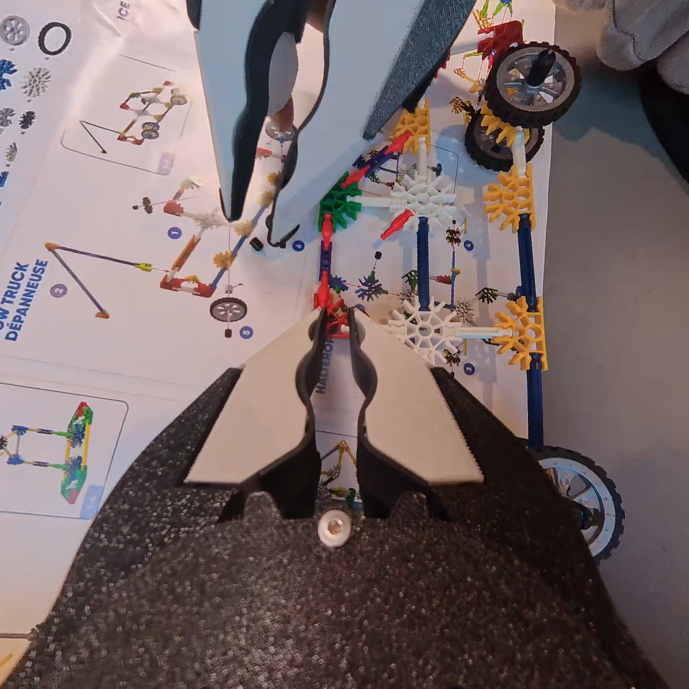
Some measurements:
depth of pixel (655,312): 0.200 m
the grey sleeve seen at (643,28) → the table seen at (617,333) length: 0.182 m
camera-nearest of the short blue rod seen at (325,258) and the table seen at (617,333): The short blue rod
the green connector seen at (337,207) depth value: 0.164 m
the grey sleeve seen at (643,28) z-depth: 0.174 m
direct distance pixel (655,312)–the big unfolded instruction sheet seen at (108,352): 0.330 m
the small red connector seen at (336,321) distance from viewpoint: 0.157 m
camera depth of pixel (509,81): 0.151 m
